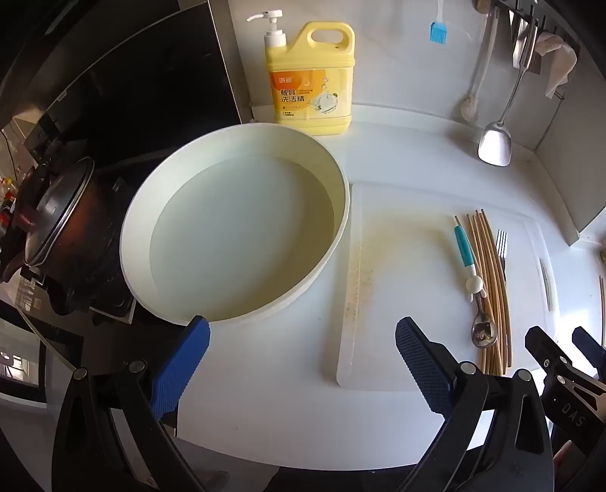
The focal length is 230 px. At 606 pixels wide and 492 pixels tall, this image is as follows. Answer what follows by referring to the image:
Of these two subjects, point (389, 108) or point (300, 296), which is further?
point (389, 108)

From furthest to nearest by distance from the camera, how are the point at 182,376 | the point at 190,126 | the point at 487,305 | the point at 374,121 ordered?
1. the point at 374,121
2. the point at 190,126
3. the point at 487,305
4. the point at 182,376

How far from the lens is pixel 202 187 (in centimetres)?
32.2

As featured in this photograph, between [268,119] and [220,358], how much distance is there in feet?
1.47

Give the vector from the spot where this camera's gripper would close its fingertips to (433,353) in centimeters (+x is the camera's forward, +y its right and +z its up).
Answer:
(-6.0, 4.8, -0.3)

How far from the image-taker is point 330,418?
7.69 inches

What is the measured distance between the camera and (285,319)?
0.25 m

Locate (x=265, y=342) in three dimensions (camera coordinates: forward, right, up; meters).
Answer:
(0.239, -0.042, -0.098)

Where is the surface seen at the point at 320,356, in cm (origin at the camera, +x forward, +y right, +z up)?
(22.8, 1.8, -10.9)

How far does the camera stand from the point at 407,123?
398mm

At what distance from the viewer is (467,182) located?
328mm

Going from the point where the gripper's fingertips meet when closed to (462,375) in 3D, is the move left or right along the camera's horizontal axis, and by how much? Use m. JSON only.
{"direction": "right", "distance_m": 0.054}

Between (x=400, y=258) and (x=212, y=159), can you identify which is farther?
(x=212, y=159)

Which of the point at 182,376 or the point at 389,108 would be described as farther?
the point at 389,108

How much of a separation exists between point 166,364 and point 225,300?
181 mm

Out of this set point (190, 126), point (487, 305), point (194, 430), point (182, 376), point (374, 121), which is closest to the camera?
point (182, 376)

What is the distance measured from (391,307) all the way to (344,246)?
0.308ft

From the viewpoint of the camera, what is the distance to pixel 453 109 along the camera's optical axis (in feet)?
1.14

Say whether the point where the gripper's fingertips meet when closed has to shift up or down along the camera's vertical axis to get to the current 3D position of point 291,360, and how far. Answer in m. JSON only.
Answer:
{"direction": "down", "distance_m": 0.079}

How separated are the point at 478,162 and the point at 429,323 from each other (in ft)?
1.22

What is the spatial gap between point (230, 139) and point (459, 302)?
0.39 m

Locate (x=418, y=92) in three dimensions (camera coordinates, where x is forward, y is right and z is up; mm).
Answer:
(338, 229, 321)

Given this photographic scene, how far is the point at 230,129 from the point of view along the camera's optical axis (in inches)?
11.88

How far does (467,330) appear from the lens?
0.21m

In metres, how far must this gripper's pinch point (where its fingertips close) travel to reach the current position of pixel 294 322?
0.12

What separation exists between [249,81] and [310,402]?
1.751 feet

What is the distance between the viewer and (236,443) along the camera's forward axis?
7.31 inches
